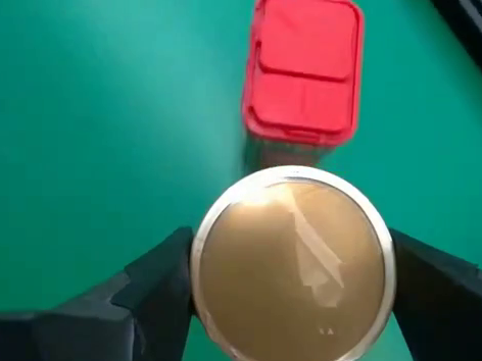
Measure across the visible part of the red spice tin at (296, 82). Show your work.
Real size ~ 4.5 cm
Edge pixels: (246, 79), (358, 87)
Size in pixels = sqrt((358 - 246)**2 + (87 - 79)**2) = 112 px
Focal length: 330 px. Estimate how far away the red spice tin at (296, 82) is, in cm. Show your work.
Depth = focal length * real size / size in pixels = 330 * 4.5 / 112 = 13.3 cm
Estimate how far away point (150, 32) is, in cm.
22.4
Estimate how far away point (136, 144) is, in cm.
21.1
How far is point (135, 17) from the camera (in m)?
0.225
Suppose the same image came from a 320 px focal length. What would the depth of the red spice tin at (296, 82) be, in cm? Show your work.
Depth = focal length * real size / size in pixels = 320 * 4.5 / 112 = 12.9 cm
